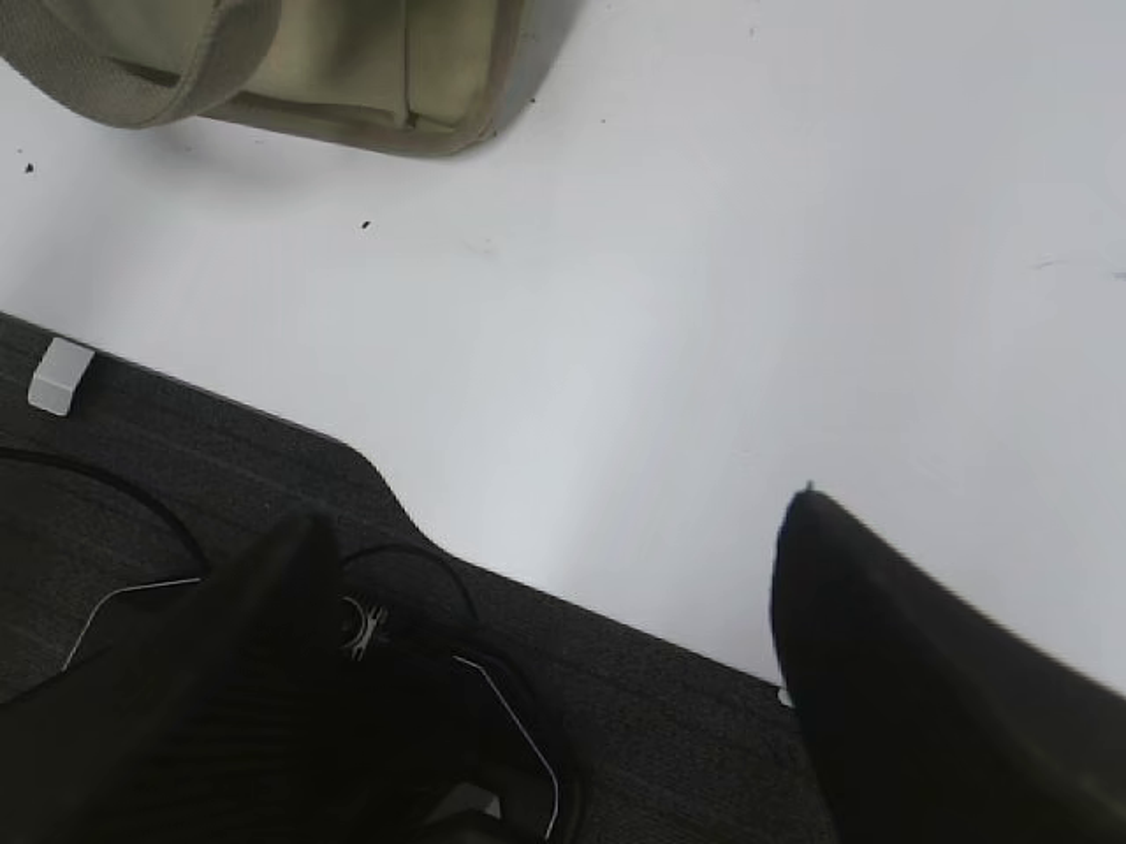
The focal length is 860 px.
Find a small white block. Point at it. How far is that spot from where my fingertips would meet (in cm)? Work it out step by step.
Where the fingertips would meet: at (558, 571), depth ≈ 12.1 cm
Small white block: at (64, 375), depth ≈ 110.2 cm
Forward = object depth - fingertip depth = 110.2 - 12.1 = 98.1 cm
Right of the fingertips ≈ -63.5 cm
Down from the fingertips ≈ -4.4 cm
Total distance = √(forward² + right² + down²) = √(98.1² + (-63.5)² + (-4.4)²) = 116.9 cm
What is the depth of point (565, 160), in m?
0.355
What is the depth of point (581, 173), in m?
0.353
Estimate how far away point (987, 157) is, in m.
0.342
